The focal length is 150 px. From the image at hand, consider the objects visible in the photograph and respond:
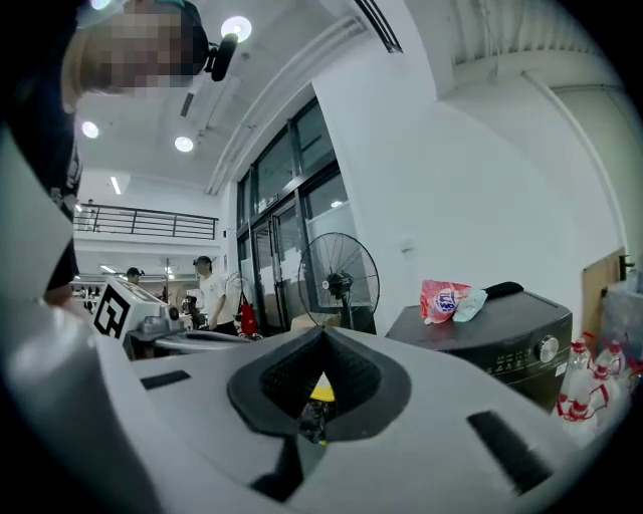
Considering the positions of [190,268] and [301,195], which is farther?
[190,268]

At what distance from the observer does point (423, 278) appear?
1000mm

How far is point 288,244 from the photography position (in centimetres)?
264.7

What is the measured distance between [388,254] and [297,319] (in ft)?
3.978

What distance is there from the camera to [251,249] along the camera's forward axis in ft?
10.718

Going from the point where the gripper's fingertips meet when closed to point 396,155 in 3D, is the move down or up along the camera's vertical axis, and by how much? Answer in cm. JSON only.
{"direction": "up", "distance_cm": 91.7}

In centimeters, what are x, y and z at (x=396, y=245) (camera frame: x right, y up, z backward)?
(59.1, 6.2, -114.4)

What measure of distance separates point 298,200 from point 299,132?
1.880 meters

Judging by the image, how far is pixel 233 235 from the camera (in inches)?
151.62

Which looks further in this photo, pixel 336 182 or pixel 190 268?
pixel 190 268

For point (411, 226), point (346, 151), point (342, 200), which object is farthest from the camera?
point (342, 200)

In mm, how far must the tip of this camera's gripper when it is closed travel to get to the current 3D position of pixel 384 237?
1235

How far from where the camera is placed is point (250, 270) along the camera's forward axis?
3.397m

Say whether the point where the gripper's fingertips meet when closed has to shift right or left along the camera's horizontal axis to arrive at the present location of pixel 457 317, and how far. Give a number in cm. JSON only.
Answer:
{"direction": "right", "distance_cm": 49.9}

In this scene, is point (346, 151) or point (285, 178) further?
point (285, 178)

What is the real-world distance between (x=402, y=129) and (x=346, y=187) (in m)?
0.785

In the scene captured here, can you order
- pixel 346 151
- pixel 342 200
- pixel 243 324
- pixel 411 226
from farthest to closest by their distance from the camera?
1. pixel 243 324
2. pixel 342 200
3. pixel 346 151
4. pixel 411 226

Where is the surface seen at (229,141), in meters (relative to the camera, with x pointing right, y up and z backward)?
(-2.544, 3.068, -3.173)

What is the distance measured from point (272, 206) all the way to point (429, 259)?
2.709m

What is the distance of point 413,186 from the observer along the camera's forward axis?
1.047 metres

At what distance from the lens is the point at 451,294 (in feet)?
1.501

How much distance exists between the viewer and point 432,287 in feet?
1.866

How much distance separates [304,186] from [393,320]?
222.9 cm

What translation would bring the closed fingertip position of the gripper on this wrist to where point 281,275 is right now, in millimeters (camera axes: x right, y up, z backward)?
(-765, -369, -2665)

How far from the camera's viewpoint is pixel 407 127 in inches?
40.38

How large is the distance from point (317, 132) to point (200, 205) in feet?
14.446

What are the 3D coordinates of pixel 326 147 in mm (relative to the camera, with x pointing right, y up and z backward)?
(55, 1811, -2266)
